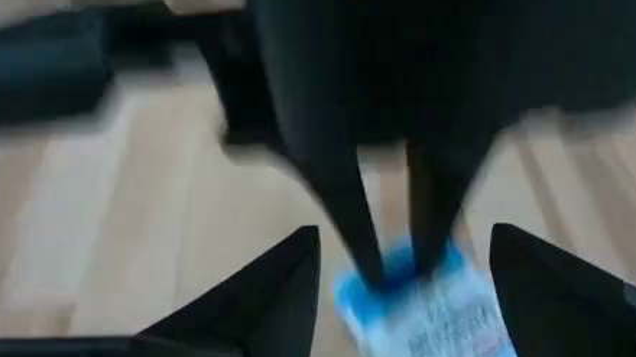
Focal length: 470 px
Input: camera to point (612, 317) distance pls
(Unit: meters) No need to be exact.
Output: Somewhere near 0.06 meters.
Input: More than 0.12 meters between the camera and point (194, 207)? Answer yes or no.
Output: yes
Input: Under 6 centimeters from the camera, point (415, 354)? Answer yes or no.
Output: no
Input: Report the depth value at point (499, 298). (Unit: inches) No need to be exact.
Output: That's 4 inches.
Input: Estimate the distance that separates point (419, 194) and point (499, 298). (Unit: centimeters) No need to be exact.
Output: Close to 4 centimeters.
